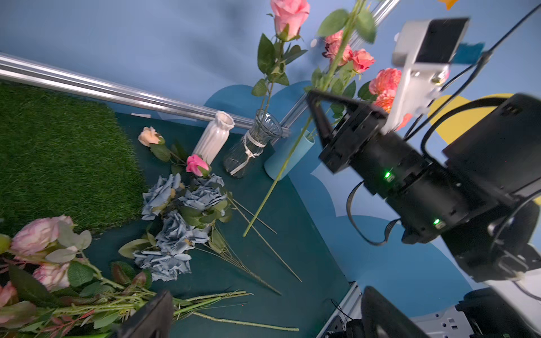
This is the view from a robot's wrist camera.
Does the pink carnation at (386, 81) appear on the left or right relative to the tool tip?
Looks like right.
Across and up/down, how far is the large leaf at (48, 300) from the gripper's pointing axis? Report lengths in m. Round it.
To line the gripper up with the large leaf at (48, 300) in its own frame, it should move 0.27 m left and 0.14 m down.
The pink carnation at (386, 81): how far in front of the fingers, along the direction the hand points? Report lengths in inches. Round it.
The pink carnation at (386, 81): 14 in.
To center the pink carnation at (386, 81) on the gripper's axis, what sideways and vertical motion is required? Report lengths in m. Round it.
The gripper should go 0.24 m right and 0.09 m up.
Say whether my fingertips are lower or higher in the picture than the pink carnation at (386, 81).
In the picture, the fingertips appear lower than the pink carnation at (386, 81).
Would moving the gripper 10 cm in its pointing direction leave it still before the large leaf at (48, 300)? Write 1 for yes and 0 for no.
0
